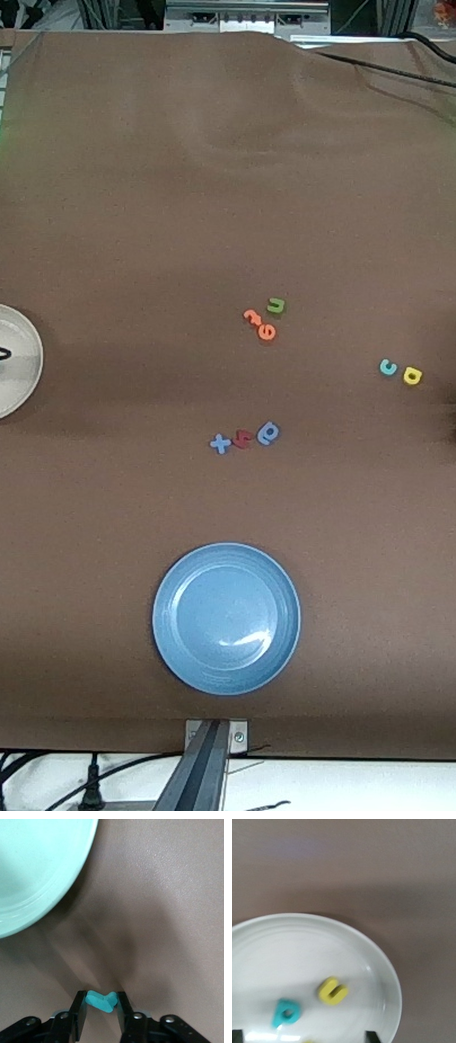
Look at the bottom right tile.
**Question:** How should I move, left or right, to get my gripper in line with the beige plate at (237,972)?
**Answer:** Left, as far as I can tell.

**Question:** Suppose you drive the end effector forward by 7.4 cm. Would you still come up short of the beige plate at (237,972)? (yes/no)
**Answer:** No.

